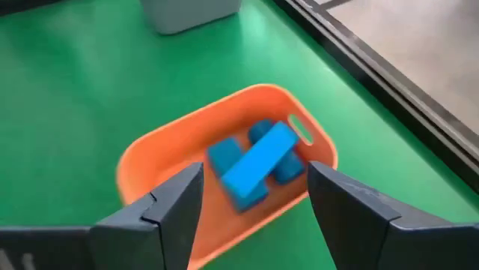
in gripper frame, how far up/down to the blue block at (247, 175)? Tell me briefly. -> You'd move 39 mm down.
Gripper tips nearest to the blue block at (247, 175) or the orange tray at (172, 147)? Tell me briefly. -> The blue block — that one's closer.
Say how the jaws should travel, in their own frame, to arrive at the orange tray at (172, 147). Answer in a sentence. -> You'd move 68 mm to the left, 30 mm down and 98 mm forward.
